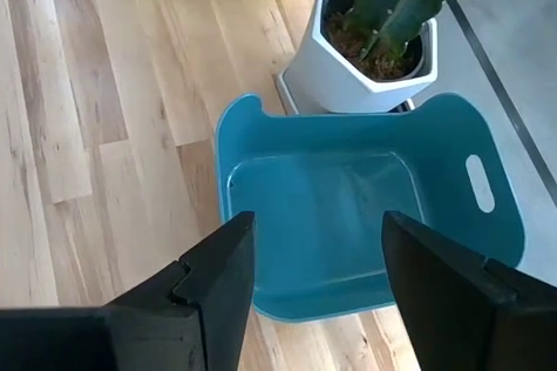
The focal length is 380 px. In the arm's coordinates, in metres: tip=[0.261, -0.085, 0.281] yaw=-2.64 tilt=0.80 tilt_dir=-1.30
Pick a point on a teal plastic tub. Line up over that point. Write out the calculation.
Teal plastic tub: pixel (258, 160)
Where the gripper would land: (231, 298)
Offset right in the image ≈ 0.020 m
Offset up in the image ≈ 0.145 m
Image right, in the arm's axes = (cos(yaw), sin(yaw)) = (cos(-2.64), sin(-2.64)) = (-0.877, -0.481)
Image up, in the arm's axes = (-sin(yaw), cos(yaw)) = (0.481, -0.877)
Move = offset right × image right + offset up × image up = 0.020 × (-0.877, -0.481) + 0.145 × (0.481, -0.877) = (0.052, -0.137) m
Goal = tip + move = (0.261, -0.085) + (0.052, -0.137) = (0.313, -0.222) m
Distance to move = √(0.052² + (-0.137)²) = 0.147 m
Lined up before the move (within 0.02 m)? 0.147 ≥ 0.02, so no
